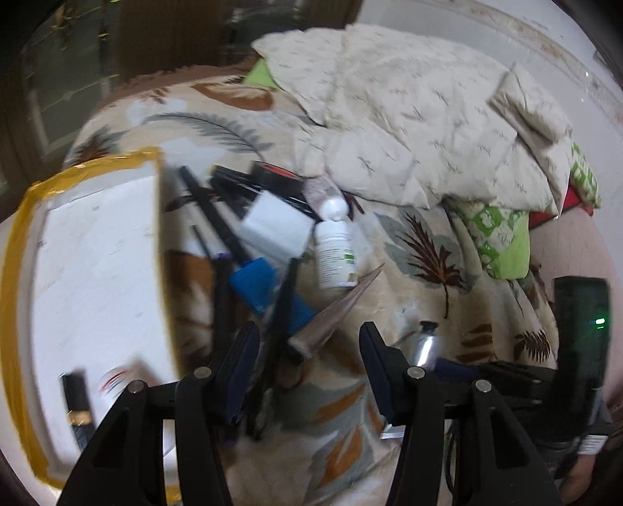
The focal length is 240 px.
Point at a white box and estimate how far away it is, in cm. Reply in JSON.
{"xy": [273, 230], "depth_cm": 19.2}
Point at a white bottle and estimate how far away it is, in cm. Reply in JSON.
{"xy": [335, 253], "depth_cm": 19.3}
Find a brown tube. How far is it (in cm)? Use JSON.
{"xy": [335, 311], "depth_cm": 18.0}
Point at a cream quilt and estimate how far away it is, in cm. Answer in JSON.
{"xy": [428, 117], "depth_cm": 25.6}
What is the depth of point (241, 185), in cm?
21.5
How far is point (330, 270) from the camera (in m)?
0.19
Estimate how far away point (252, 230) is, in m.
0.19
